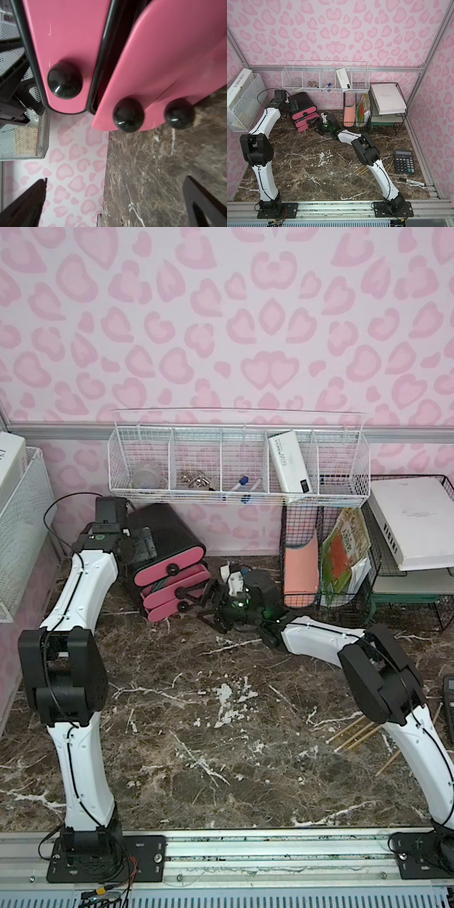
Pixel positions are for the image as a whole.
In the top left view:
Along where the gripper points, the separation between its tips and the knobs at (128, 115) is four centimetres.
Relative to my fingers, the knobs at (128, 115) is on my right.
The TCP, moving up or down in the tool frame to center on the knobs at (128, 115), needs to go four centimetres up.
